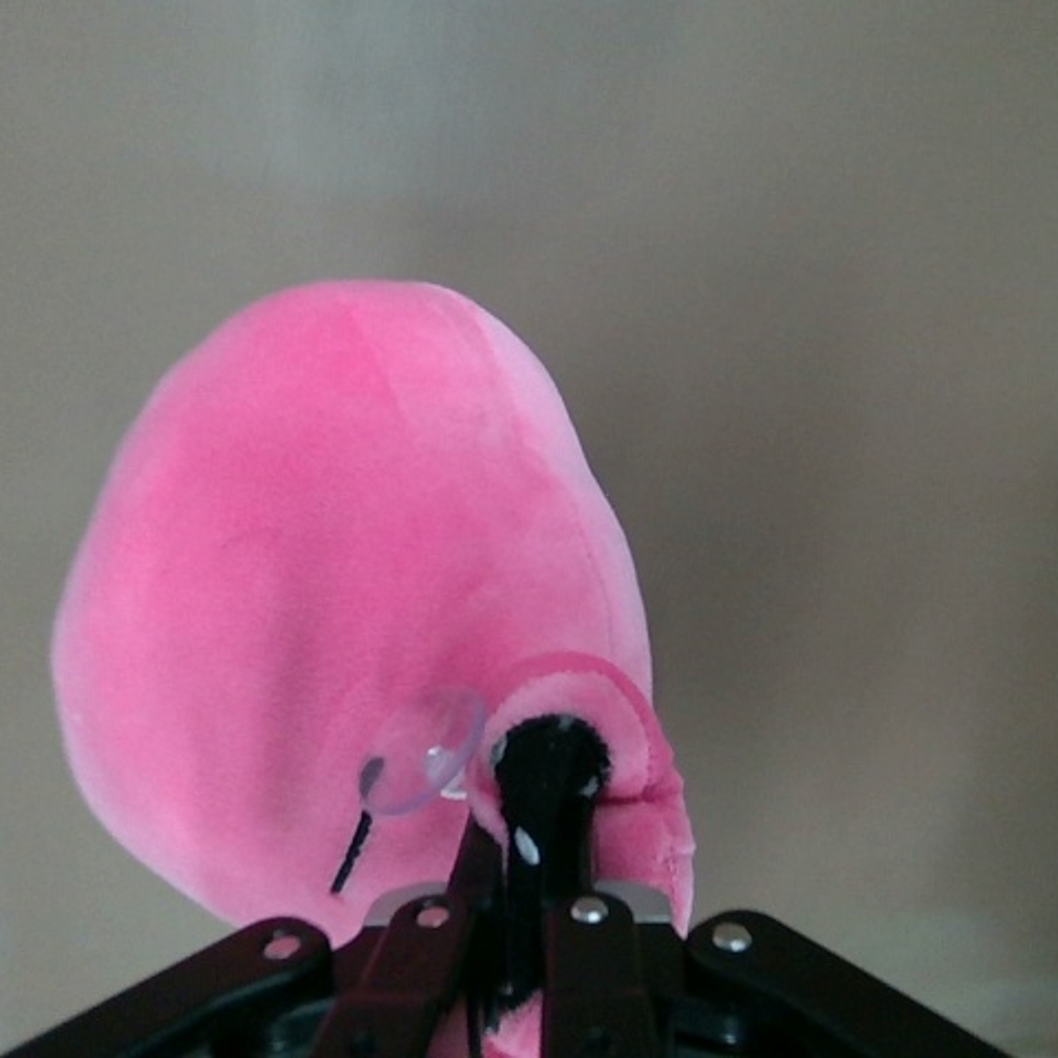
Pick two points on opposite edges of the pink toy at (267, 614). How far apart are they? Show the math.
Actual size ~ 11.7 cm
Endpoints: (56, 623), (640, 600)
Size in the image = sqrt((640 - 56)**2 + (623 - 600)**2) = 584 px
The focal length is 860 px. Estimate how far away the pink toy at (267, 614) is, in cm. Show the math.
Depth = focal length * actual size / size in the image = 860 * 11.7 / 584 = 17.2 cm
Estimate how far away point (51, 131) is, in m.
0.42
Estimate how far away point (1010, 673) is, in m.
0.66
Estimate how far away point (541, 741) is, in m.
0.14
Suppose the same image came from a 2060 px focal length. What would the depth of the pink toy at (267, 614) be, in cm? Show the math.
Depth = focal length * actual size / size in the image = 2060 * 11.7 / 584 = 41.3 cm
